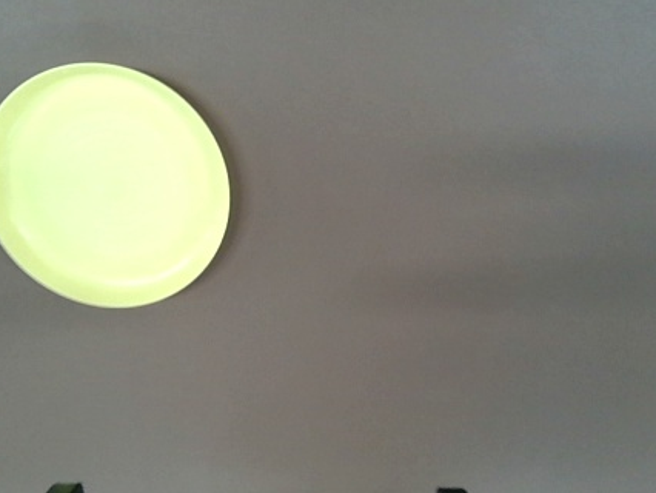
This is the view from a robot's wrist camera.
**Estimate depth: the yellow plate at (103, 184). Roughly is fine.**
About 45 cm

**Estimate depth: the spot at pixel (176, 154). Roughly is fine.**
About 45 cm

**Estimate depth: the spot at pixel (424, 45). Roughly is fine.**
About 44 cm

**Estimate depth: the spot at pixel (284, 224). Roughly is fine.**
About 48 cm

**Estimate depth: the spot at pixel (599, 367). Roughly is fine.**
About 53 cm

